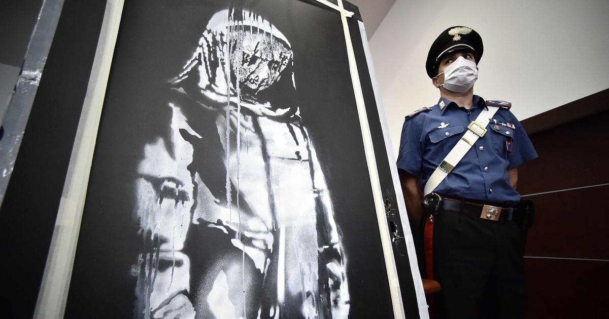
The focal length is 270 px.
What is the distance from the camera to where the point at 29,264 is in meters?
0.36

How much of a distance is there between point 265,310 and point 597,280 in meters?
1.51

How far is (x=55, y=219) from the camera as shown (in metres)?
0.39

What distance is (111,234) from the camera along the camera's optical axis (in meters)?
0.43

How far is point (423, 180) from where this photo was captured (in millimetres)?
995

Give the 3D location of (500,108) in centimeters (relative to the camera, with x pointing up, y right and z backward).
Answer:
(20, 77, -106)

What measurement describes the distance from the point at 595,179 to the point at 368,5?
6.86ft

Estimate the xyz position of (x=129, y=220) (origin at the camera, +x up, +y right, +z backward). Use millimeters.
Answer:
(-101, -291, -448)

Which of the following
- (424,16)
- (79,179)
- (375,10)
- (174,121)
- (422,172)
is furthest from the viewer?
(375,10)

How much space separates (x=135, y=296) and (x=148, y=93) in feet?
1.18

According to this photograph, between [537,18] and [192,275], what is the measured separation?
195cm

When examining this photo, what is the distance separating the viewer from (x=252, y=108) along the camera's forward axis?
614 mm

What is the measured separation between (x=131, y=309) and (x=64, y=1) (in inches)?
21.7

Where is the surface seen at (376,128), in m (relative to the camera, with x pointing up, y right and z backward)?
(0.08, 0.20, -0.74)

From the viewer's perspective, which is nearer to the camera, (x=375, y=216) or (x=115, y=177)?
(x=115, y=177)

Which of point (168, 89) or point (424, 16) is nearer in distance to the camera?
point (168, 89)

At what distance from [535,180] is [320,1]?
1.46 meters

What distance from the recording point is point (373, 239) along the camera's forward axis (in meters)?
0.62

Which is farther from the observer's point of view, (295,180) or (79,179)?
(295,180)

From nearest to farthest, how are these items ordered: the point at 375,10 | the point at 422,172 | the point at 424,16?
the point at 422,172 → the point at 424,16 → the point at 375,10

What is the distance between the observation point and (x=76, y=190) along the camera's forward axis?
42 cm

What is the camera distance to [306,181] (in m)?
0.61

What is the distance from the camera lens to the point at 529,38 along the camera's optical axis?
1442 mm
